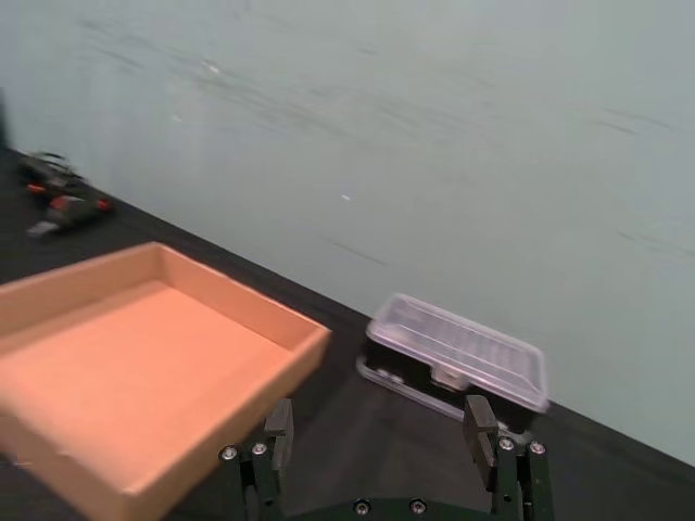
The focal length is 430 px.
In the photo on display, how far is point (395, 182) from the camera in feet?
2.287

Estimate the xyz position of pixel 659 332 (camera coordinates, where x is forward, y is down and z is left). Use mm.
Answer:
(591, 100, -437)

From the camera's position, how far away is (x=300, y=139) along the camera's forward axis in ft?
2.454

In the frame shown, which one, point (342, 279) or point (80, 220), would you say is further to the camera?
point (342, 279)

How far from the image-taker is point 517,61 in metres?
0.578

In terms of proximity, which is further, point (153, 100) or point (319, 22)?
point (153, 100)

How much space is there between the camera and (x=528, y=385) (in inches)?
13.88

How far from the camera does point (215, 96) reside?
2.622 feet

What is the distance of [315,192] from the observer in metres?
0.764

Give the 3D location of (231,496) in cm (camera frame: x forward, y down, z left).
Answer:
(12.0, 6.7, 3.2)

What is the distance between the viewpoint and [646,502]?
0.335 meters

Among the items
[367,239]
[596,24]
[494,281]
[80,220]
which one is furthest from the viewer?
[367,239]

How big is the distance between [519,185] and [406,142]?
18.2 centimetres

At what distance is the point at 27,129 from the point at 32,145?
39mm

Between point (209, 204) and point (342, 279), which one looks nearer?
point (342, 279)

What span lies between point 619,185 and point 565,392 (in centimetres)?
32.9

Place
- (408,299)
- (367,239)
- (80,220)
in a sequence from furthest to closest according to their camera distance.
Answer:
(367,239) > (80,220) > (408,299)

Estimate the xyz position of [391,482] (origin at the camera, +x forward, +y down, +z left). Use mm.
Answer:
(291, 152, -31)

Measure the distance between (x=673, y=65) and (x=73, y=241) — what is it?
2.373ft

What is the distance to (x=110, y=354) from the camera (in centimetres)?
32.7

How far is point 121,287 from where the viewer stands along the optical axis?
399mm

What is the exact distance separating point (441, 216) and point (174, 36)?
0.609 meters

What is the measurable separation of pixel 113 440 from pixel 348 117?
0.578 meters
